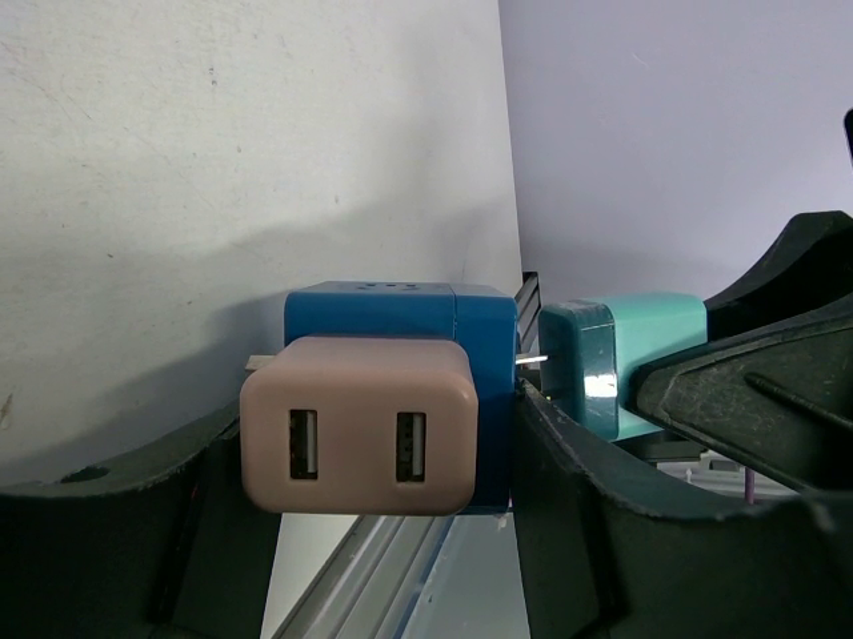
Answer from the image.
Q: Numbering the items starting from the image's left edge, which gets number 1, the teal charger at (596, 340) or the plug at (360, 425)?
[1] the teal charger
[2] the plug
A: [2] the plug
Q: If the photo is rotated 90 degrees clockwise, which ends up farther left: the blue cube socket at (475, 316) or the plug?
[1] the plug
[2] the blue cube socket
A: [1] the plug
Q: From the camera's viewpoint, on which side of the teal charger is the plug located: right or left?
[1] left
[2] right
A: [1] left
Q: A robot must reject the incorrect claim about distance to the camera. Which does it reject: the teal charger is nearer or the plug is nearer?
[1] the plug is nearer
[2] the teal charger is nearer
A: [2] the teal charger is nearer
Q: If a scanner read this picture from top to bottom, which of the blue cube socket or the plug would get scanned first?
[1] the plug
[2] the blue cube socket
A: [2] the blue cube socket
